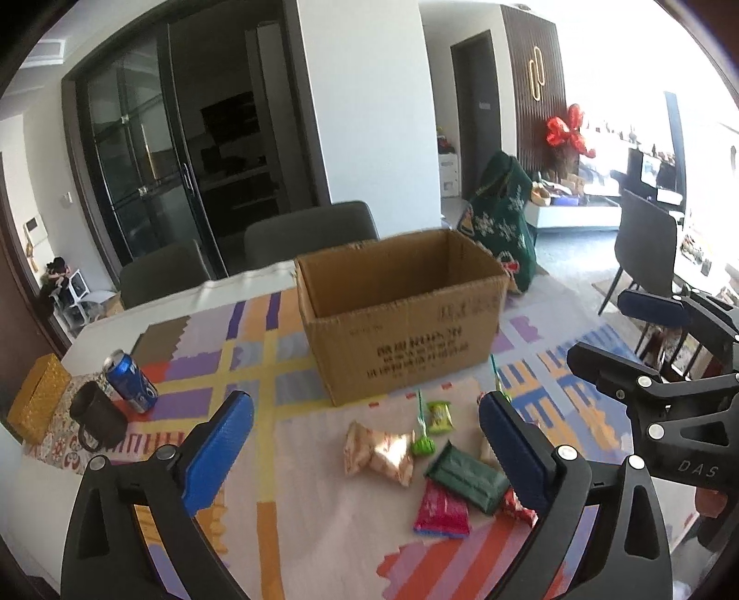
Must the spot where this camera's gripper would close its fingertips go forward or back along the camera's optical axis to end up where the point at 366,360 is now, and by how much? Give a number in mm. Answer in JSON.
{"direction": "forward", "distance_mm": 176}

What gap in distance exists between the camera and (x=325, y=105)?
1.053 metres

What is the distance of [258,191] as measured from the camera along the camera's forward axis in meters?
2.931

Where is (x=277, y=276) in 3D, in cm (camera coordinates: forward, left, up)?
(66.5, 21.6, 9.1)

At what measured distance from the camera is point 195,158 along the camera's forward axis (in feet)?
8.845

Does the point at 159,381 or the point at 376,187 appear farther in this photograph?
the point at 376,187

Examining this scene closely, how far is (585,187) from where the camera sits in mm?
2016

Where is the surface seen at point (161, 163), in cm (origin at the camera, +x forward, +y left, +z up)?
(116.4, 119.3, 87.8)

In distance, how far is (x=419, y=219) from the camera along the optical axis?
4.943 feet

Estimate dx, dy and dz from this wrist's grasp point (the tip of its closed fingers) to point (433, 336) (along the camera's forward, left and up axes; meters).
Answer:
(0.179, -0.075, 0.009)

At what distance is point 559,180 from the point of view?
6.557 feet

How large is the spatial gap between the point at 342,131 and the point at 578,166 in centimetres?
236.9

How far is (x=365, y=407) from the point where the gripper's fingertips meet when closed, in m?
0.233

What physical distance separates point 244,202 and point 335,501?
134.50 inches

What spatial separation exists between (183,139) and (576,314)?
1.769 m

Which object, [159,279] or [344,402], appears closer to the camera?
[344,402]

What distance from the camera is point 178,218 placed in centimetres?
135.4

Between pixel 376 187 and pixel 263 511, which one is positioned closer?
pixel 263 511

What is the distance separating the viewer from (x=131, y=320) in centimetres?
62.6

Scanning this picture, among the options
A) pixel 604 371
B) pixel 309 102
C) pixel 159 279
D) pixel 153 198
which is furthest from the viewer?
pixel 153 198

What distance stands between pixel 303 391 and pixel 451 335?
0.706ft

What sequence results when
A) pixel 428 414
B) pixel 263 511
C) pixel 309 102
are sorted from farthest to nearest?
pixel 309 102, pixel 428 414, pixel 263 511

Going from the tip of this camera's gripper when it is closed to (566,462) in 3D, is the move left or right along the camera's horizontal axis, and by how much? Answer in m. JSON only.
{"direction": "right", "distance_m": 0.057}

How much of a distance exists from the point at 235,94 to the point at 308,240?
3093 millimetres

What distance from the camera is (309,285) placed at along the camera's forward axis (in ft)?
1.294

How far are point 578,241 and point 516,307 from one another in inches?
99.63

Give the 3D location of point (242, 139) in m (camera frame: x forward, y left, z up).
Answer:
(2.729, 1.493, 2.109)
